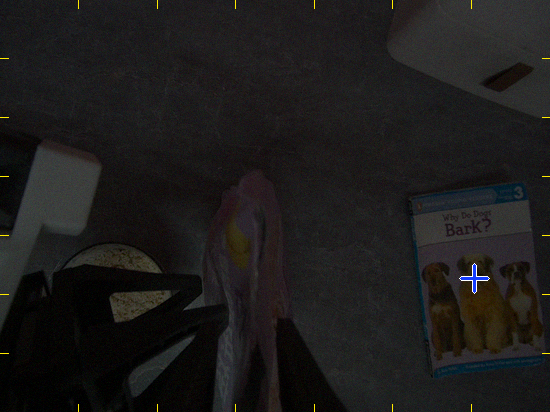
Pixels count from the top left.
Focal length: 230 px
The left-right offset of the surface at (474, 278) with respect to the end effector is 30.9 cm to the right.
